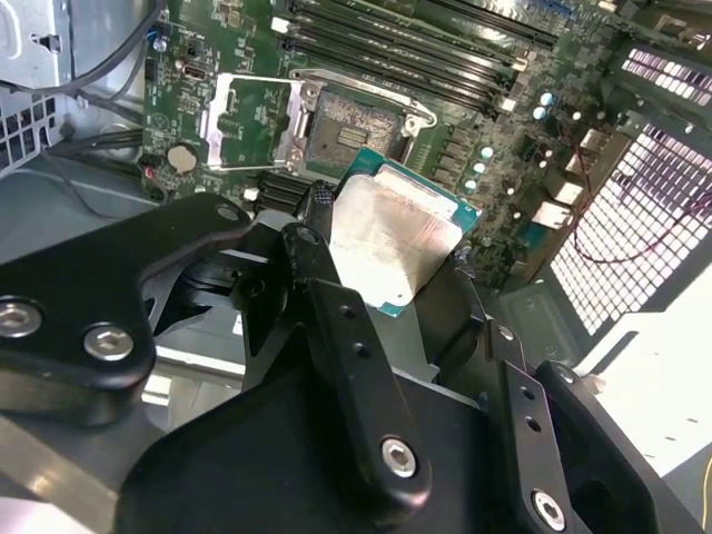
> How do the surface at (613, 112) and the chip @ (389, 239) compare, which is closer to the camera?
Looking at the surface at (613, 112) and the chip @ (389, 239), the camera sits closer to the chip @ (389, 239).
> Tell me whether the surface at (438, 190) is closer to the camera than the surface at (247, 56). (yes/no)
Yes.
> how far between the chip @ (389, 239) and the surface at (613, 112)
The straight-line distance between the chip @ (389, 239) and the surface at (613, 112) is 231 millimetres.
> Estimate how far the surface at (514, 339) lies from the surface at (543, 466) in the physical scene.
Straight-line distance, the surface at (543, 466) to the surface at (514, 339): 47 millimetres.
